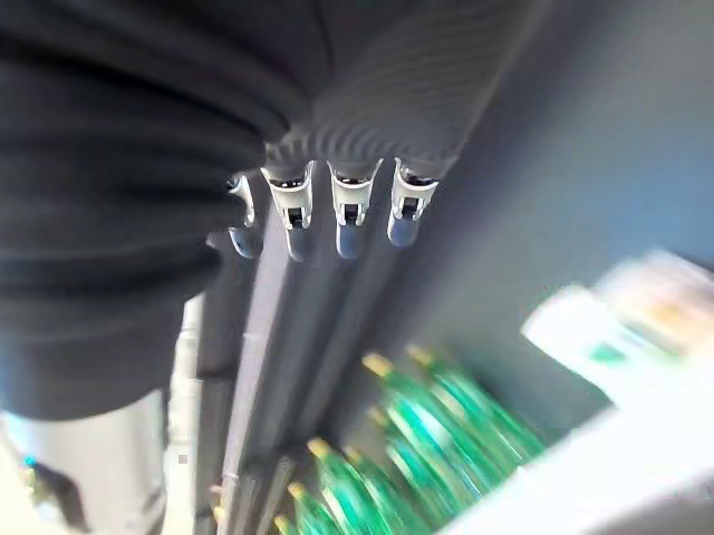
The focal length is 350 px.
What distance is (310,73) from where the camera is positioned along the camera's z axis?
61mm

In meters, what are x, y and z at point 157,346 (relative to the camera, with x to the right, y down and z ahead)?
(-0.032, 0.011, 0.062)

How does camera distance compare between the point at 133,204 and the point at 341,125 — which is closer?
the point at 133,204

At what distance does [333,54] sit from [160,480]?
88 millimetres

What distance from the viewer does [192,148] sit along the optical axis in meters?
0.05

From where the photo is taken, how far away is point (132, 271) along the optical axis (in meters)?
0.06

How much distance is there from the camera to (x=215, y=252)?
6.8cm

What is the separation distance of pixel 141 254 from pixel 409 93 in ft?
0.20

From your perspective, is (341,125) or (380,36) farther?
(341,125)

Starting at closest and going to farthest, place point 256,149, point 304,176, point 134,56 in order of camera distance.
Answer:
point 134,56 → point 256,149 → point 304,176

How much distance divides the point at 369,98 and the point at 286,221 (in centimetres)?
12.5

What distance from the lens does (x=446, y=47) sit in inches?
2.45

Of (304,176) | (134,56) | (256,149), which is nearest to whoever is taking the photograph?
(134,56)

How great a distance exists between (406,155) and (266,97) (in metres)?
0.05

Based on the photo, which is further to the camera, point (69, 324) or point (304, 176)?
point (304, 176)

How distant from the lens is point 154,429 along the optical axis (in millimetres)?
68

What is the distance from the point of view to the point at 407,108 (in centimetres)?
7.7

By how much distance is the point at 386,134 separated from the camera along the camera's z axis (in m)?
0.09

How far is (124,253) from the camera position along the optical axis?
0.173 ft

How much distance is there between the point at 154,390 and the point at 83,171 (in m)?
0.04

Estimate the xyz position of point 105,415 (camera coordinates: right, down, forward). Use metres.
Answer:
(-0.040, 0.022, 0.060)

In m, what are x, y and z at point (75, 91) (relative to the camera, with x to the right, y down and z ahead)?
(-0.030, -0.022, 0.040)

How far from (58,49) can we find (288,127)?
4.0cm
